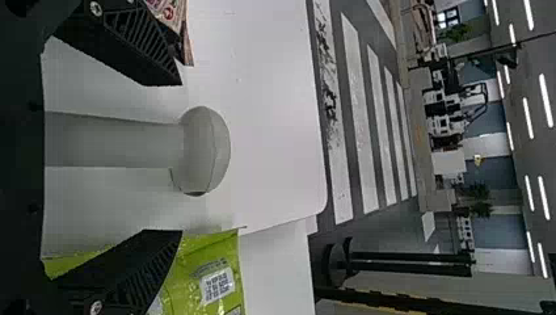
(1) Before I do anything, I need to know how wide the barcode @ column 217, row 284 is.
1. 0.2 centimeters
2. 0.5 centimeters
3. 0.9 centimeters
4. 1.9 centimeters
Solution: 4
